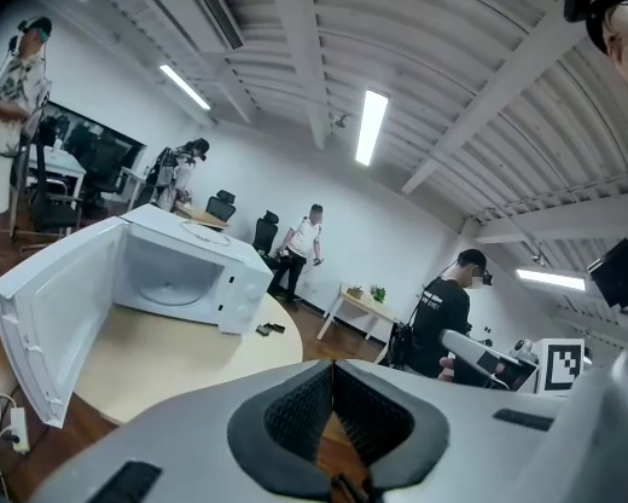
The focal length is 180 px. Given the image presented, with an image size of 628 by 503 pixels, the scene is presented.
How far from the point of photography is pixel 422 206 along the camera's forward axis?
9.604 ft

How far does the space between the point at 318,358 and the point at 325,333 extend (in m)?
0.702

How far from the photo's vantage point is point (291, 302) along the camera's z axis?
9.635 ft

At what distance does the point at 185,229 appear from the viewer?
0.511 meters

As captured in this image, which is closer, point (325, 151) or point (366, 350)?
point (366, 350)

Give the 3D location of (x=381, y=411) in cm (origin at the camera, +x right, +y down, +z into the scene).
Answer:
(2.6, 6.5, 5.5)

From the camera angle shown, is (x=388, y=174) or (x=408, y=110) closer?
(x=408, y=110)

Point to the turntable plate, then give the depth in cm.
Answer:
(205,237), 53.4 cm

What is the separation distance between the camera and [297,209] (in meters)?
3.308

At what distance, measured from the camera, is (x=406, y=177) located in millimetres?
2958

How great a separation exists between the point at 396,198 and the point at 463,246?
1.485 m

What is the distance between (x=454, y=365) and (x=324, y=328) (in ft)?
7.556

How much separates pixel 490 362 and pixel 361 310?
126.15 inches

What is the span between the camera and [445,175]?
7.599 ft

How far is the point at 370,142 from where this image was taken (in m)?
1.817

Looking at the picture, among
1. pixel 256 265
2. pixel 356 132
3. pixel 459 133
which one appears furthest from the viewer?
pixel 356 132

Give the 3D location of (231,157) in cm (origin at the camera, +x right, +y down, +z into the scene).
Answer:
(-172.9, -196.3, 352.4)

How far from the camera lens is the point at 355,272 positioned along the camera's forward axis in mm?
3126
